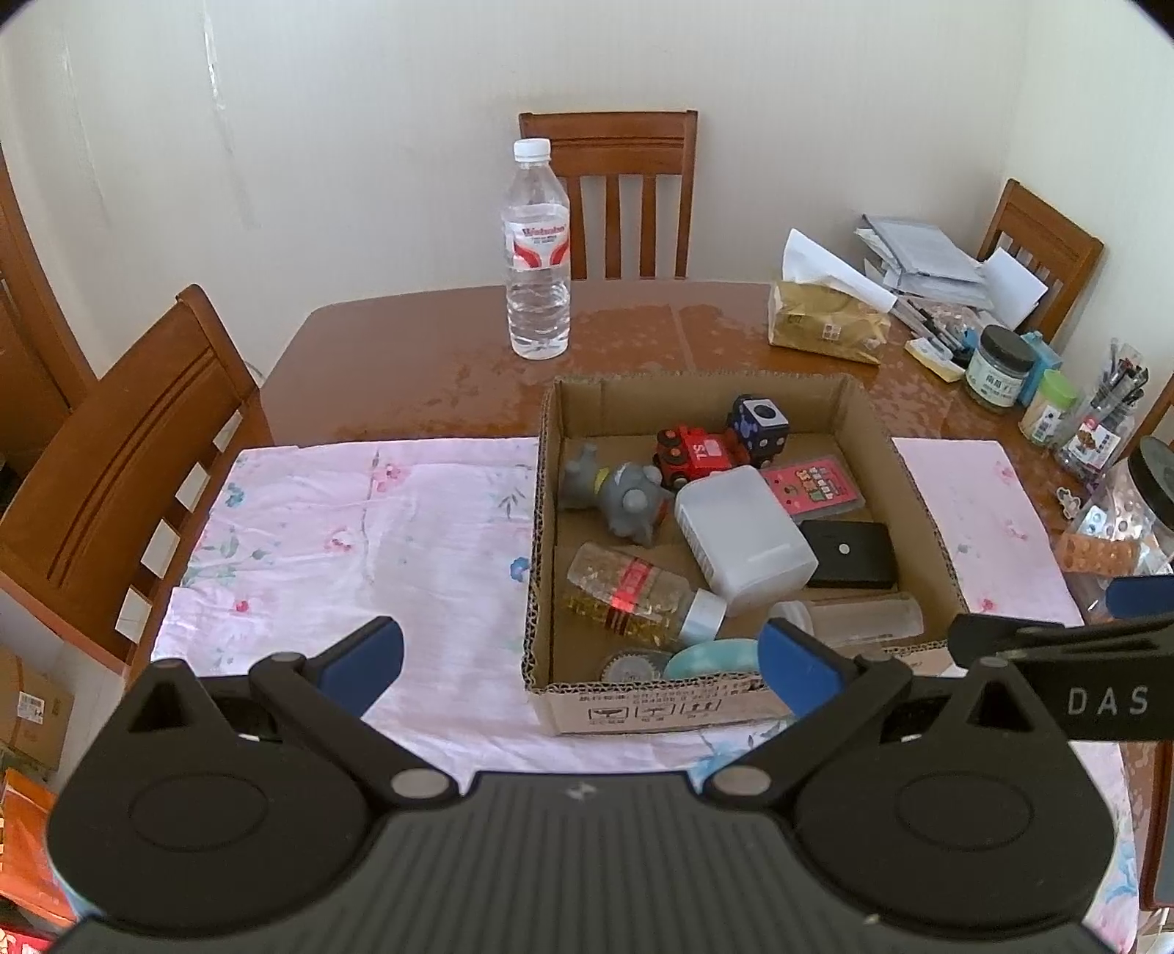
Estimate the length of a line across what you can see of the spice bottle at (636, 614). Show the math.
Actual span ~ 4.8 cm
Edge pixels: (625, 641), (657, 567)
Span in the image = sqrt((657 - 625)**2 + (641 - 567)**2) = 81 px
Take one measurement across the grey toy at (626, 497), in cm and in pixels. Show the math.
Actual span ~ 7.5 cm
Edge pixels: (562, 473), (666, 512)
Span in the image = sqrt((666 - 562)**2 + (512 - 473)**2) = 111 px
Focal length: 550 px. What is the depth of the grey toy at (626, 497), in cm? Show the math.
Depth = focal length * actual span / span in the image = 550 * 7.5 / 111 = 37.2 cm
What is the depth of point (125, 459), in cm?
40.2
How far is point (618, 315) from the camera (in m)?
0.602
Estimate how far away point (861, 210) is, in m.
1.143
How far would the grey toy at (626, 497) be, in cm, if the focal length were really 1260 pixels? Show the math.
Depth = focal length * actual span / span in the image = 1260 * 7.5 / 111 = 85.1 cm
